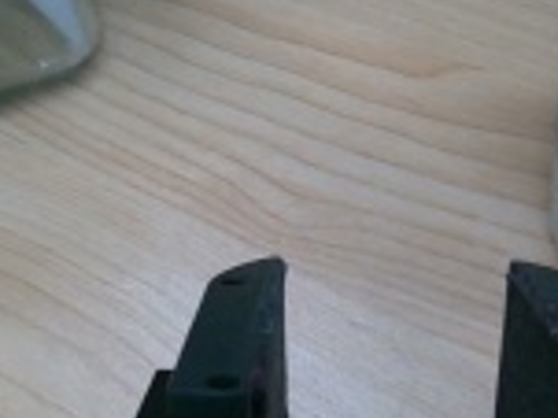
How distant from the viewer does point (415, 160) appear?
7.19 inches

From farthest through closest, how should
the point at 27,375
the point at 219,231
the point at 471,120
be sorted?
the point at 471,120
the point at 219,231
the point at 27,375

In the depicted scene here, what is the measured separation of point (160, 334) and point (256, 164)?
50 mm

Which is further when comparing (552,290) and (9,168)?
(9,168)

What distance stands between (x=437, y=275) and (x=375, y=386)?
0.098ft

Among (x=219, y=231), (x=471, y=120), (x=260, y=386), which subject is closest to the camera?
(x=260, y=386)

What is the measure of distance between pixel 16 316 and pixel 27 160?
0.148 ft

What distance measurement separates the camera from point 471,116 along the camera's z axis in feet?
0.636

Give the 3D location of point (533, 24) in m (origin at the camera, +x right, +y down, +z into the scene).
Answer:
(0.070, -0.050, 0.224)

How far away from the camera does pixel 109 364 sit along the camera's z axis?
0.142 m

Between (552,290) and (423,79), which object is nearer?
(552,290)

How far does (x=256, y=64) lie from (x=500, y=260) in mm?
85

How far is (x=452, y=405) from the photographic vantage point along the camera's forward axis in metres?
0.135

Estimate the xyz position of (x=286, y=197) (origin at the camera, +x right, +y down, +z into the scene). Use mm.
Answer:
(2, -2, 173)

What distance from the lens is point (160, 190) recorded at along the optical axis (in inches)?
6.91

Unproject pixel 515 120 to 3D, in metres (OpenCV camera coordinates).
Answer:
(0.057, -0.021, 0.193)

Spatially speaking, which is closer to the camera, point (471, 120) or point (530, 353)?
point (530, 353)

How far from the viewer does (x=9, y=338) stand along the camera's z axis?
0.481 ft

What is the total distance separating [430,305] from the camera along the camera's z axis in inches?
5.95

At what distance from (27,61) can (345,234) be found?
0.293 feet

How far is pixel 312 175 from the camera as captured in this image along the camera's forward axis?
17.9 cm

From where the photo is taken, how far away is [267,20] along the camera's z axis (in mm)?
225
